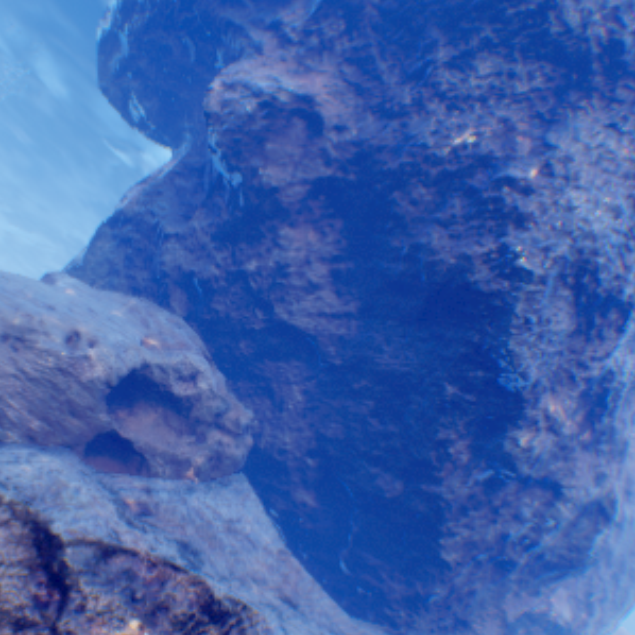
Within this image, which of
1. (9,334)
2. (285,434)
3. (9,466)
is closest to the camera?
(9,466)

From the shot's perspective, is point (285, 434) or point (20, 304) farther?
point (285, 434)

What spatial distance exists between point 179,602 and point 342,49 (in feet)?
19.6

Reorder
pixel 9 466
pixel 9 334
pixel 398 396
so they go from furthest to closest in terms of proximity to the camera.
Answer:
pixel 398 396 → pixel 9 334 → pixel 9 466

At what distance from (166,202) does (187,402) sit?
279cm

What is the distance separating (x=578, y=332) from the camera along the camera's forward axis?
7095 millimetres

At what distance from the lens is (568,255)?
6.54 metres

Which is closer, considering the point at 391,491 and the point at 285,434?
the point at 391,491

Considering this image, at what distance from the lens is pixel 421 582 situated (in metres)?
7.76

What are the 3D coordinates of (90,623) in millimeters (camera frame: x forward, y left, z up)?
(3904, 1407, -1901)

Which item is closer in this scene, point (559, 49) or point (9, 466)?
point (9, 466)

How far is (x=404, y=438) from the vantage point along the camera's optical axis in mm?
7417

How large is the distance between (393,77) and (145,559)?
5.57 metres

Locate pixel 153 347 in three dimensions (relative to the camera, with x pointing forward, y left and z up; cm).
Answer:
(706, 177, -33)

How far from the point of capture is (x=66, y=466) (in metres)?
5.25

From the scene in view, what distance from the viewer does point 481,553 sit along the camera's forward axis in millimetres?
7710

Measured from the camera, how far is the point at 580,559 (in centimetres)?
847

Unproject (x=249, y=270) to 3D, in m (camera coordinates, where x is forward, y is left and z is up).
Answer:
(7.89, 0.84, 0.52)

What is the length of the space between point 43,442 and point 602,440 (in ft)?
19.3

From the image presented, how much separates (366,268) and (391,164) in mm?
1109

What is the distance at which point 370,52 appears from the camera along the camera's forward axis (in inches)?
301

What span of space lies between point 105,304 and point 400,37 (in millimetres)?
4173

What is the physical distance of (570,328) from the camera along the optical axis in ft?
22.9
